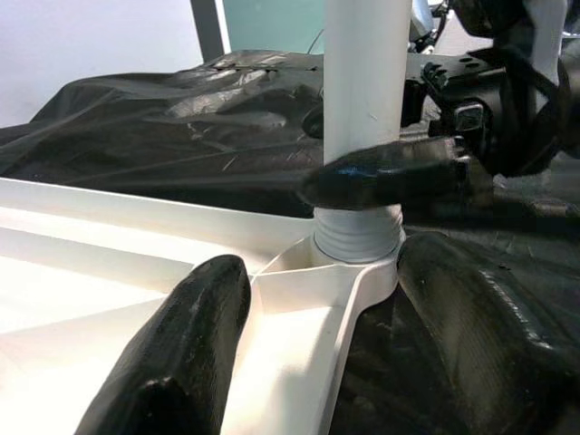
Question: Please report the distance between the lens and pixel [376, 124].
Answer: Close to 15.7 cm.

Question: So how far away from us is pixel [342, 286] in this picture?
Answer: About 18.7 cm.

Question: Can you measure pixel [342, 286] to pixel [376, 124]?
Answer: It comes to 8.0 cm.

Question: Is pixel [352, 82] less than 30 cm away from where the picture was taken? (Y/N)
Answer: Y.

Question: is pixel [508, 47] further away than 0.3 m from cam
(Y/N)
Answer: N.

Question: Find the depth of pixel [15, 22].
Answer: About 44.9 cm.

